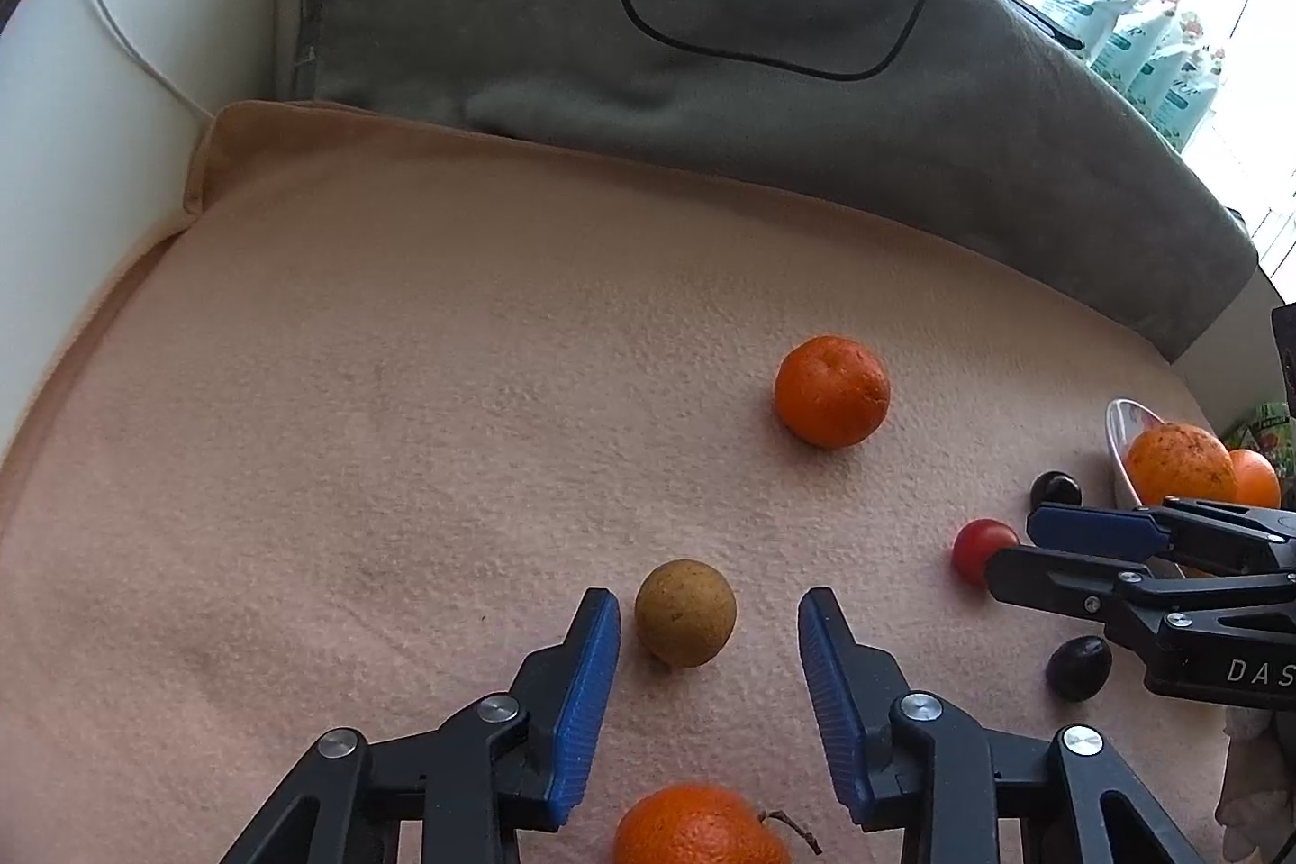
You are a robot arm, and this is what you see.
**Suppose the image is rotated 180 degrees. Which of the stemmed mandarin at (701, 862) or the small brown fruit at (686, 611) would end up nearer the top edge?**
The stemmed mandarin

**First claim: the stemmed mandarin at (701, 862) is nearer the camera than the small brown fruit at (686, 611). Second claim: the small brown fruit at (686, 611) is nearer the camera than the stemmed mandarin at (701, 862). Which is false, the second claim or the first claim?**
The second claim

